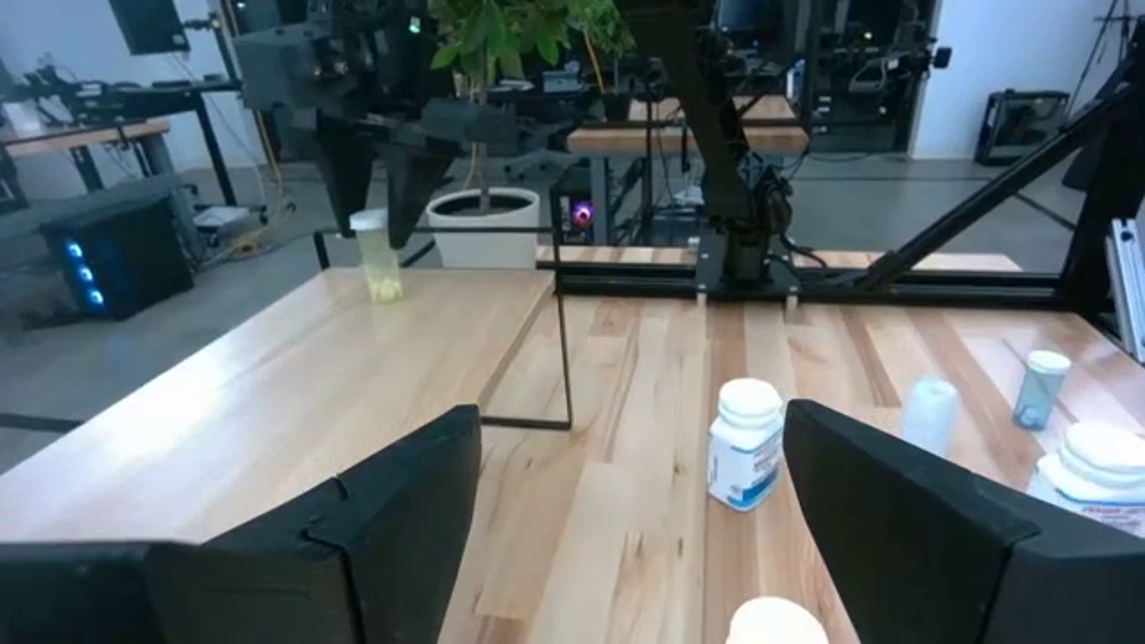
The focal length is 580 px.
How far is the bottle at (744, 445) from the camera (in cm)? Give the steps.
Physical span: about 9.3 cm
Edges: (741, 510), (749, 380)
Apparent span = sqrt((749 - 741)^2 + (510 - 380)^2) = 130 px
Distance = focal length * physical span / apparent span = 580 * 9.3 / 130 = 41.5 cm
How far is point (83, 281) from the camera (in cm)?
276.4
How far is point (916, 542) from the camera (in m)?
0.071
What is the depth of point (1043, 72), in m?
4.344
